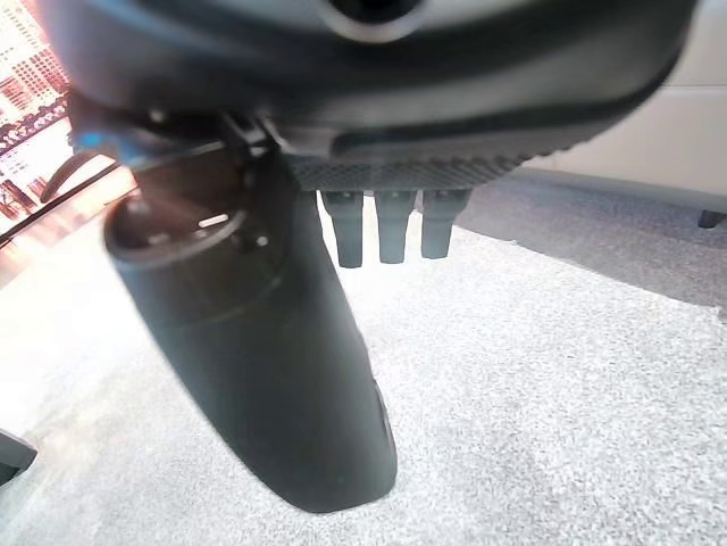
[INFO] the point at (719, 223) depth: 48.4 centimetres.
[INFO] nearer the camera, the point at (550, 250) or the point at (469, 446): The point at (469, 446).
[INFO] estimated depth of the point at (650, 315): 43.4 centimetres.
